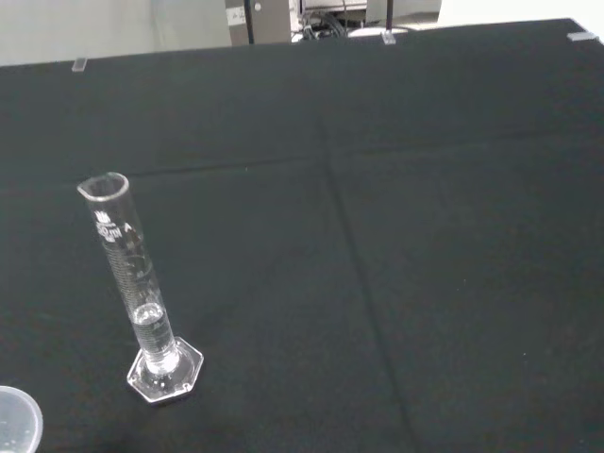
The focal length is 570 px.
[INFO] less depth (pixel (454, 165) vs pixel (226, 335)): Pixel (226, 335)
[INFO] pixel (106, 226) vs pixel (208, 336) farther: Pixel (208, 336)
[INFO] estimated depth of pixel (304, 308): 0.53 m
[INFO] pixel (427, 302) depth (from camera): 0.53 m
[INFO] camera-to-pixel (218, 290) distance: 0.55 m
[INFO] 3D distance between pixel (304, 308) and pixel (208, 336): 0.09 m
